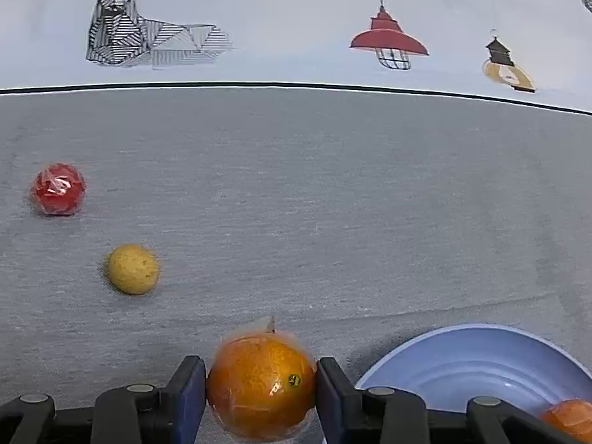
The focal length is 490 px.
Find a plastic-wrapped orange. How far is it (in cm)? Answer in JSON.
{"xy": [261, 378], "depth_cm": 13.7}
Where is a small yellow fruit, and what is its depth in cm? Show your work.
Position in the image: (130, 266)
Edge pixels: (108, 258), (157, 280)
Size in the image = √((157 − 108)² + (280 − 258)²) = 54 px
Real size ≈ 2.9 cm
Distance from the camera = focal length × real size ÷ size in the image = 490 × 2.9 ÷ 54 = 26.3 cm
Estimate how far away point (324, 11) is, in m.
0.416
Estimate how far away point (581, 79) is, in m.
0.464
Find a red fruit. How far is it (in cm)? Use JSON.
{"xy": [57, 189], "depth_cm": 26.0}
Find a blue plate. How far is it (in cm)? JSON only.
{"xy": [449, 366], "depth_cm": 24.1}
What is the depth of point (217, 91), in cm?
36.0
